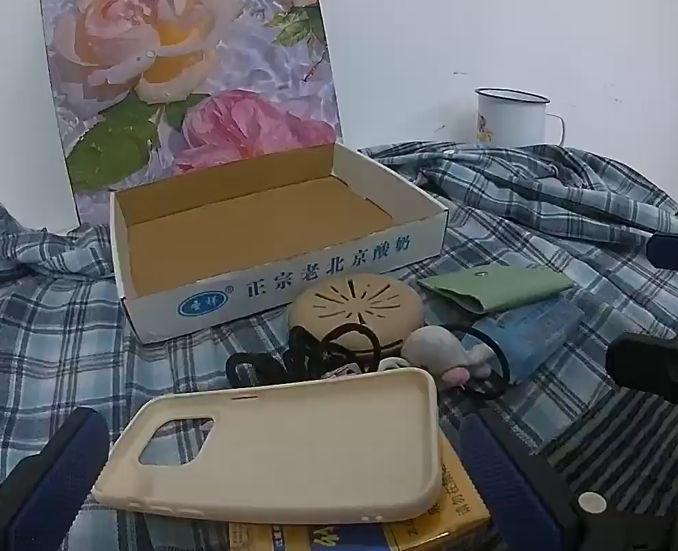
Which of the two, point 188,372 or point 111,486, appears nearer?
point 111,486

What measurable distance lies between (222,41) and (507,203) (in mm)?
326

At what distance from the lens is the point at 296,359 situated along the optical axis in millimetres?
198

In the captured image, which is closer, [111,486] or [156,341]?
[111,486]

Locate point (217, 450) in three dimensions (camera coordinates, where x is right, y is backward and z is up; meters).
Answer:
(-0.051, -0.167, -0.076)

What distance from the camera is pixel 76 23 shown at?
1.017ft

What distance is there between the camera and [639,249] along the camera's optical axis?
0.32m

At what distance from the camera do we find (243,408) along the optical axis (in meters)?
0.19

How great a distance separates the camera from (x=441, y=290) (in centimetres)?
26.1

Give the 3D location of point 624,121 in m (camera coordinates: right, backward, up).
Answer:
(0.691, -0.789, 0.365)

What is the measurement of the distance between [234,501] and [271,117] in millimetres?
379

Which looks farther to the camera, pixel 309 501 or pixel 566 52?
pixel 566 52

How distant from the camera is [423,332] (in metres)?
0.20

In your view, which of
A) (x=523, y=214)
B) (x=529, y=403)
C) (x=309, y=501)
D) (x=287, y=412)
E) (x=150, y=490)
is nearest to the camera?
(x=309, y=501)

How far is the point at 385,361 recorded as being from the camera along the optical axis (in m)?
0.21

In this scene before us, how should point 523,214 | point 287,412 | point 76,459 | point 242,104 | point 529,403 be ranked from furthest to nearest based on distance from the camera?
point 242,104, point 523,214, point 529,403, point 287,412, point 76,459

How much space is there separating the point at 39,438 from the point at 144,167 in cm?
28.8

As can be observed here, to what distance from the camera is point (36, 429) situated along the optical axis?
18.7 centimetres

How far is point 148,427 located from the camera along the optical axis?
0.627 feet

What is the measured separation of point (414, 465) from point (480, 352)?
0.309 feet

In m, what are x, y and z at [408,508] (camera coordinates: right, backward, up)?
(0.023, -0.115, -0.071)

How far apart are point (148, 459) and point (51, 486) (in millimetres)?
125

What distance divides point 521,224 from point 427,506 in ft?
1.05
